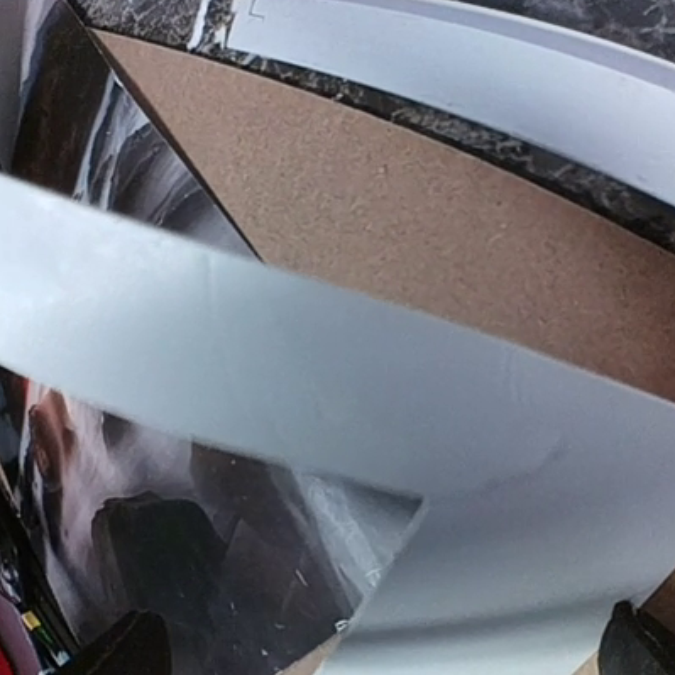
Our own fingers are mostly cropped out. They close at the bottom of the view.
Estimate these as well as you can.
Question: how far ahead of the gripper tips is the cardboard at (x=349, y=200) along its axis
Use a full sentence.
Answer: To be level with the cardboard at (x=349, y=200), the gripper must still advance 0.061 metres.

Question: how much do i slide the jaws over and up or down so they're lined up on the cardboard at (x=349, y=200)
Use a full sentence.
Answer: Relative to where the gripper currently aims, the cardboard at (x=349, y=200) lies 0.008 metres to the left and 0.065 metres up.

